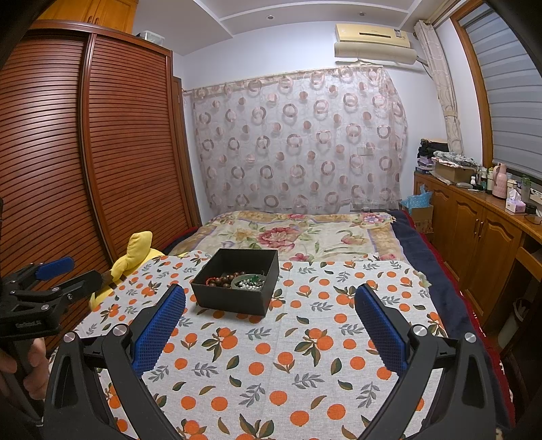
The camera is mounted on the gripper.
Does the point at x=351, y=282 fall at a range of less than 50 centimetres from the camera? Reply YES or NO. YES.
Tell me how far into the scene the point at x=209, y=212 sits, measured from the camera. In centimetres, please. 253.1 centimetres.
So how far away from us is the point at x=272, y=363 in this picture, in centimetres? 23.7 centimetres.
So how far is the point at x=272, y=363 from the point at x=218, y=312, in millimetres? 143 millimetres.
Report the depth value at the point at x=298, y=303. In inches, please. 13.5 inches.
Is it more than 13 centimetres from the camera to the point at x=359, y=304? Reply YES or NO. NO.
